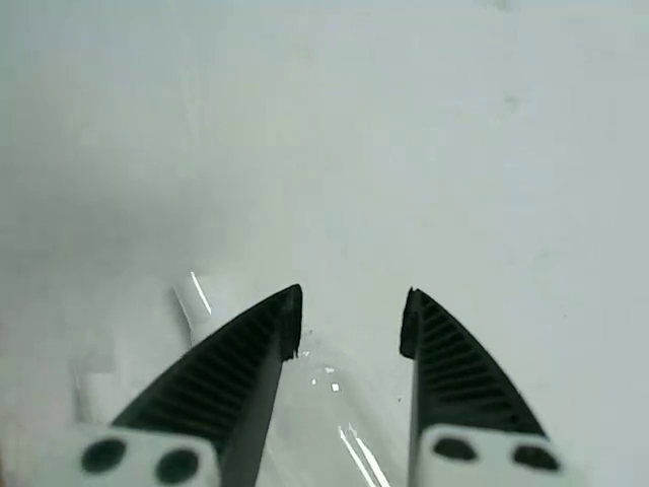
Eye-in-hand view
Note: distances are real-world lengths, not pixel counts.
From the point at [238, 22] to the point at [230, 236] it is 12.0 cm.
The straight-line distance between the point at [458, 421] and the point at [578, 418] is 21.1 cm.
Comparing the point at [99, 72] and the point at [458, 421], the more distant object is the point at [99, 72].
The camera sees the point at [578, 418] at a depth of 25.1 cm.
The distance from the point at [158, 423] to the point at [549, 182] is 25.2 cm.
